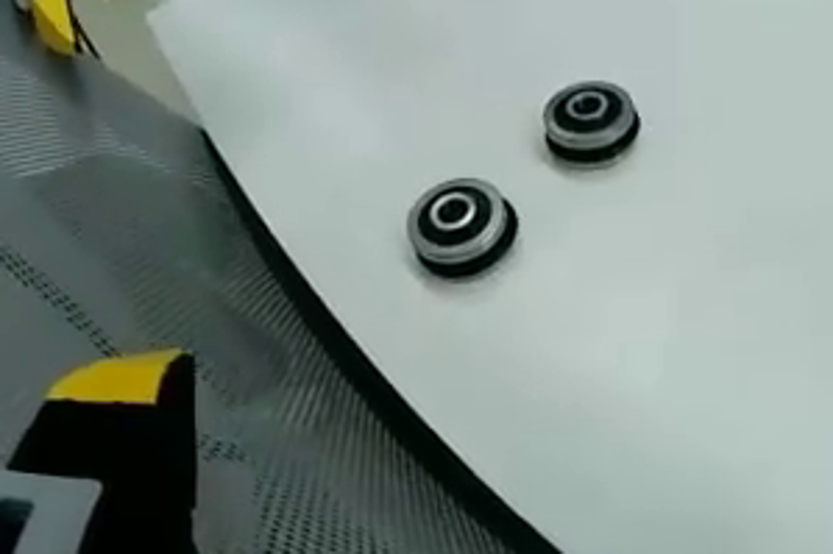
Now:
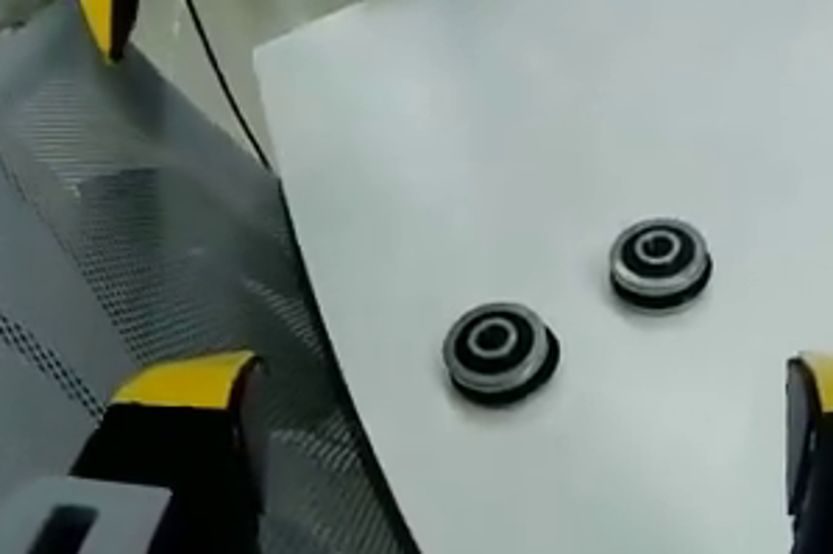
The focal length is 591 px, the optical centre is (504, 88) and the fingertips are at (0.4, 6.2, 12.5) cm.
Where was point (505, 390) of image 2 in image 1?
[472, 259]
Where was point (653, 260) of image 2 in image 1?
[583, 117]
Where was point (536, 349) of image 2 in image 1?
[495, 217]
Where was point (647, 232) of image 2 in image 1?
[576, 94]
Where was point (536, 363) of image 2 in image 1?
[497, 231]
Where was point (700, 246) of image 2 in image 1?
[626, 102]
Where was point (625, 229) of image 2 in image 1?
[555, 93]
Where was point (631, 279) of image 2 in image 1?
[564, 136]
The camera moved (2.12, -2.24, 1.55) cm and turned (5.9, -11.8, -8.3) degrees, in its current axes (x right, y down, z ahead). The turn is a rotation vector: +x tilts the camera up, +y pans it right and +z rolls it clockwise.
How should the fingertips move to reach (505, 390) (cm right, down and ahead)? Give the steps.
In image 1: (472, 259)
Lens distortion: noticeable, but triangulation still works here
Corrected for the turn = (472, 259) rotated by (-5.9, 11.8, 8.3) degrees = (565, 331)
Shift in x = 565 - 505 = 60 px
Pixels from centre = 565 - 504 = 61 px
Depth = (focal length × move right - pixels from centre × move ahead) / shift = (591 × 2.12 - 61 × 1.55) / 60 = (1252.92 - 94.55) / 60 = 1158.37 / 60 = 19.3 cm
Right of the camera ≈ 0.0 cm
Down from the camera ≈ 10.9 cm
From the fingertips = (right, down, depth) - fingertips = (0.0, 10.9, 19.3) - (0.4, 6.2, 12.5) = (-0.4, 4.7, 6.8) cm
Between the fingers? no
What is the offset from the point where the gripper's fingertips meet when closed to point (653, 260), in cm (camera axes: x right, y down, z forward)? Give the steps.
In image 1: (583, 117)
Lens distortion: too large to triangulate
Depth by eye ≈ 23.0 cm
Right of the camera ≈ 6.1 cm
Down from the camera ≈ 7.1 cm
From the fingertips = (right, down, depth) - fingertips = (6.1, 7.1, 23.0) - (0.4, 6.2, 12.5) = (5.7, 0.9, 10.5) cm
Between the fingers? no
